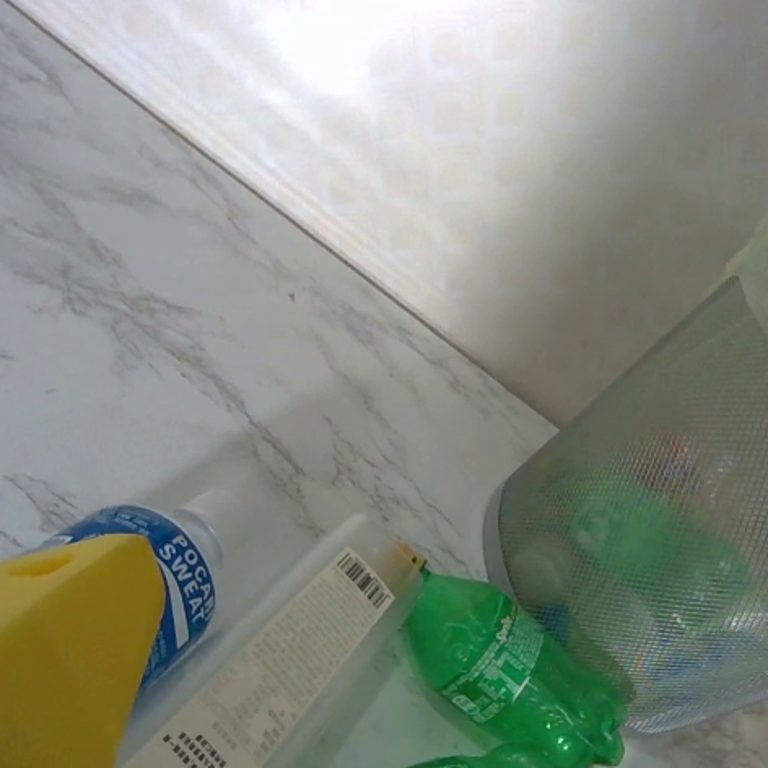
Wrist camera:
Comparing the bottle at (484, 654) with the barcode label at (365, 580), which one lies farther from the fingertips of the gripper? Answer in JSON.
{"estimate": "bottle"}
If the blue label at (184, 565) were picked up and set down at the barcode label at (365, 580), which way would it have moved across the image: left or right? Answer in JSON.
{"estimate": "right"}
